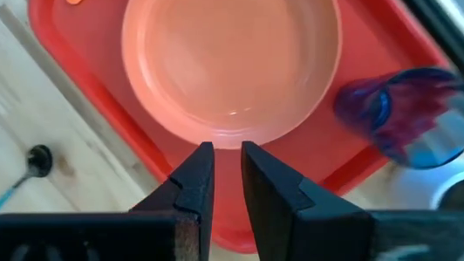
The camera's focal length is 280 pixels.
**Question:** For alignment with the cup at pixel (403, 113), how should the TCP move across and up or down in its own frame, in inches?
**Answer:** Right: 8.8 inches / down: 2.7 inches.

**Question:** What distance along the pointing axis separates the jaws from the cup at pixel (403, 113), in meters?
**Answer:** 0.210 meters.

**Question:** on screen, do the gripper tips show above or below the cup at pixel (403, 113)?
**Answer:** Below.

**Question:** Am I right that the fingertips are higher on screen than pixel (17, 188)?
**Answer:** Yes.

